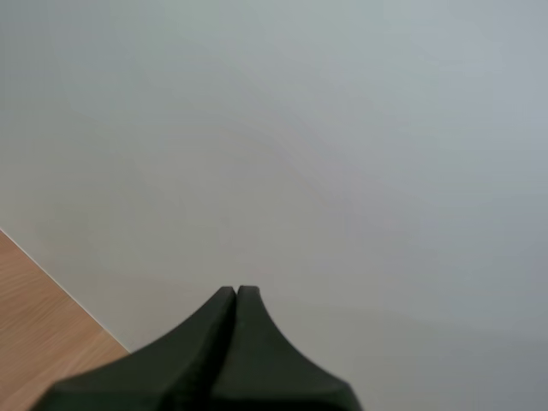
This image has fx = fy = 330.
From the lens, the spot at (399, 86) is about 27.9 cm away.
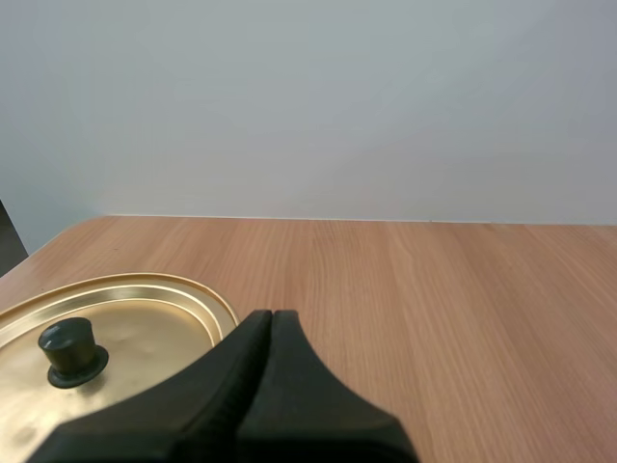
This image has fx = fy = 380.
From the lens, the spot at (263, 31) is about 39.2 cm away.
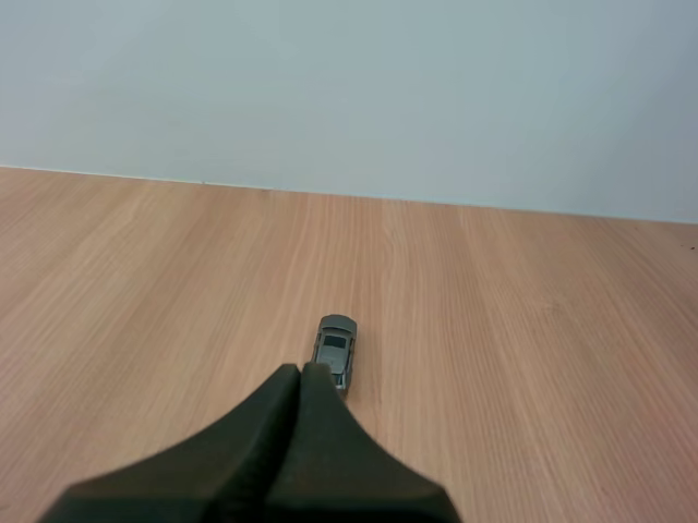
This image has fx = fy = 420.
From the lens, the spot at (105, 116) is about 43.6 cm away.
